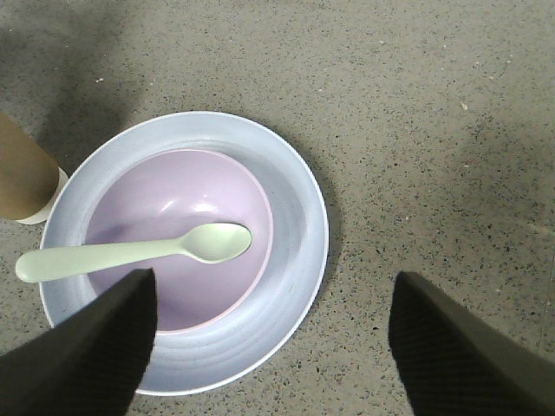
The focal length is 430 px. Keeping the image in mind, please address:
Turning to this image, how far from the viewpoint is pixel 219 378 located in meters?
0.289

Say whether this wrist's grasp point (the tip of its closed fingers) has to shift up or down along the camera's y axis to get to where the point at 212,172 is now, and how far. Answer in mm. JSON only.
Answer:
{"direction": "up", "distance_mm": 45}

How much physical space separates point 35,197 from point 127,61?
0.174 metres

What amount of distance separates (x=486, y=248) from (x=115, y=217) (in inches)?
11.32

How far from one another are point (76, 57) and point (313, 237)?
32.5cm

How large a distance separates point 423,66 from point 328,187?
159 mm

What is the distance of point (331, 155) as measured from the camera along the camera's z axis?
383mm

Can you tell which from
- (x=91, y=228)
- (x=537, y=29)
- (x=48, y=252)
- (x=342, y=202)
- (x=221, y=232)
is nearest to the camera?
(x=48, y=252)

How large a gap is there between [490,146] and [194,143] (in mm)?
257

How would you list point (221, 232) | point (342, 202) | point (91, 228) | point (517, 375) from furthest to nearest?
1. point (342, 202)
2. point (221, 232)
3. point (91, 228)
4. point (517, 375)

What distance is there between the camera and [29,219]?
1.245 ft

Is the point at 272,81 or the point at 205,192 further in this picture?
the point at 272,81

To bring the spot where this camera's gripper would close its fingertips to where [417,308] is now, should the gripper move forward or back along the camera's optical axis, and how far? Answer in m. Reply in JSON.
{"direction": "back", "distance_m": 0.018}

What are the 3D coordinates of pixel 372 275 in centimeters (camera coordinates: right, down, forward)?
(7.4, 6.5, 33.6)

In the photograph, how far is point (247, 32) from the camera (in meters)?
0.454

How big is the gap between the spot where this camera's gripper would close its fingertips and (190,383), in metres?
0.206

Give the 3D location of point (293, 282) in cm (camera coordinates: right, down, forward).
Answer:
(1.2, 7.0, 32.6)

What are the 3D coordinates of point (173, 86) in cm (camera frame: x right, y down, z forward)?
(-10.5, -10.6, 43.2)

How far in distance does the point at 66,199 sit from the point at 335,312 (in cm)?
23.8

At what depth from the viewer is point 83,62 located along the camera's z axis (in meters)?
0.456

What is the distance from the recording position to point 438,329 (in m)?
0.092

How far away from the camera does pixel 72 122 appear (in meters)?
0.424

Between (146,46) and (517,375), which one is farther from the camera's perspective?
(146,46)

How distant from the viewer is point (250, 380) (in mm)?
312

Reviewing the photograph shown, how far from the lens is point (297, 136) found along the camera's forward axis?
15.54 inches

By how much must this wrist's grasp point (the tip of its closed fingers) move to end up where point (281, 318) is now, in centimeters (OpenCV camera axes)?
(0.2, 6.2, 19.0)
